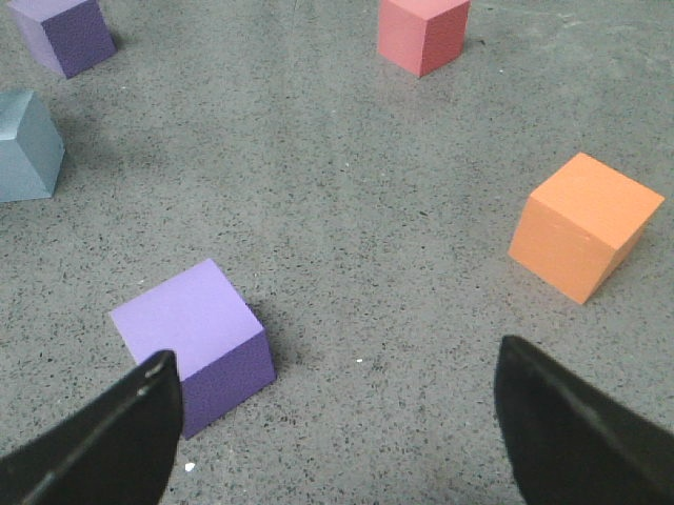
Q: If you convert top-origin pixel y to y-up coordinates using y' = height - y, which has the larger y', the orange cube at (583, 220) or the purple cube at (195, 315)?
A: the orange cube
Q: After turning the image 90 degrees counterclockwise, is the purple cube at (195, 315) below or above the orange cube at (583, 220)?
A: below
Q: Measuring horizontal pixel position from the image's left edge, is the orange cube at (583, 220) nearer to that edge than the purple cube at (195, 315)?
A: no
